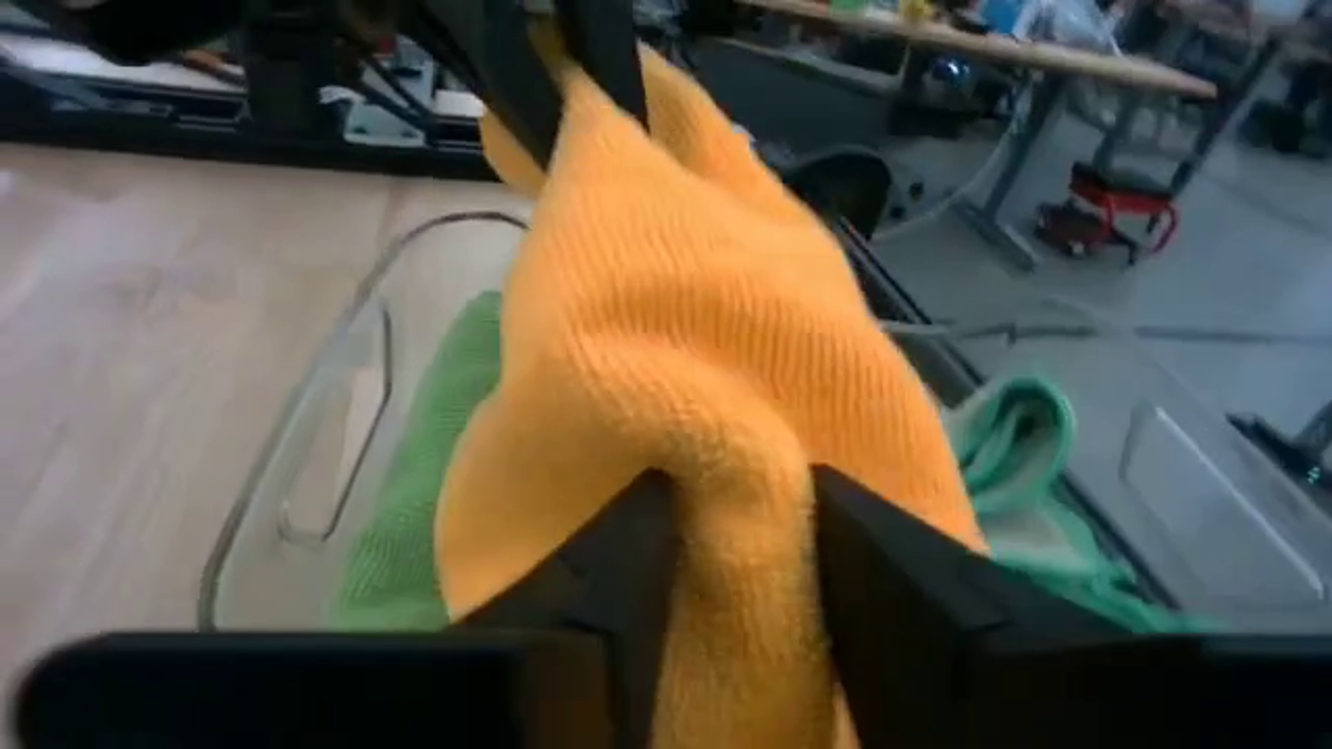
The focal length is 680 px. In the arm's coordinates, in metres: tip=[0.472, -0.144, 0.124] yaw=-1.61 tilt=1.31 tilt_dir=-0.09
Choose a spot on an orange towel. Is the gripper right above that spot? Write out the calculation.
Orange towel: at (704, 365)
Going straight down, the gripper lands at: (735, 493)
Gap right in the image ~ -0.009 m
Gap up in the image ~ 0.007 m
Image right, in the arm's axes = (cos(yaw), sin(yaw)) = (cos(-1.61), sin(-1.61)) = (-0.039, -0.999)
Image up, in the arm's axes = (-sin(yaw), cos(yaw)) = (0.999, -0.039)
Move = gap right * image right + gap up * image up = -0.009 * (-0.039, -0.999) + 0.007 * (0.999, -0.039) = (0.007, 0.009) m
Goal = tip + move = (0.472, -0.144) + (0.007, 0.009) = (0.479, -0.135) m
Distance to move = sqrt(0.007**2 + 0.009**2) = 0.011 m
Lined up (within 0.02 m)? 0.011 < 0.02, so yes
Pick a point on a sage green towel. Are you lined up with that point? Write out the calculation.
Sage green towel: at (390, 602)
Going straight down, the gripper lands at: (735, 493)
Gap right in the image ~ -0.064 m
Gap up in the image ~ 0.015 m (measured in the arm's xy plane; from this camera angle, the point appears below the landing spot)
Image right, in the arm's axes = (cos(yaw), sin(yaw)) = (cos(-1.61), sin(-1.61)) = (-0.039, -0.999)
Image up, in the arm's axes = (-sin(yaw), cos(yaw)) = (0.999, -0.039)
Move = gap right * image right + gap up * image up = -0.064 * (-0.039, -0.999) + 0.015 * (0.999, -0.039) = (0.017, 0.063) m
Goal = tip + move = (0.472, -0.144) + (0.017, 0.063) = (0.489, -0.081) m
Distance to move = sqrt(0.017**2 + 0.063**2) = 0.065 m
Lined up (within 0.02 m)? 0.065 >= 0.02, so no
